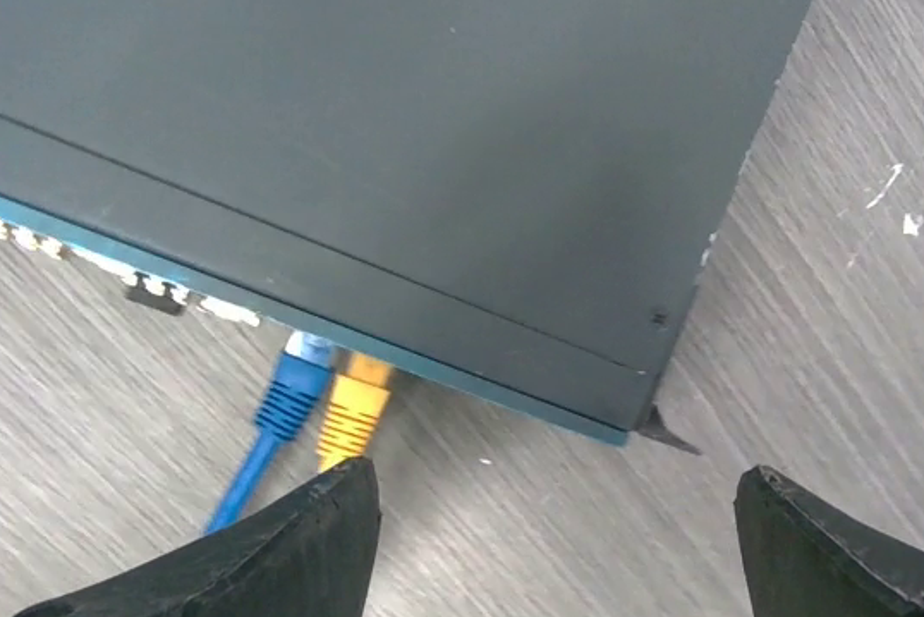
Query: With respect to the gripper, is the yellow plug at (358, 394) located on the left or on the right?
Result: Left.
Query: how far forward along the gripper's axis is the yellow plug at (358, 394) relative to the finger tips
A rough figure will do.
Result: 4cm.
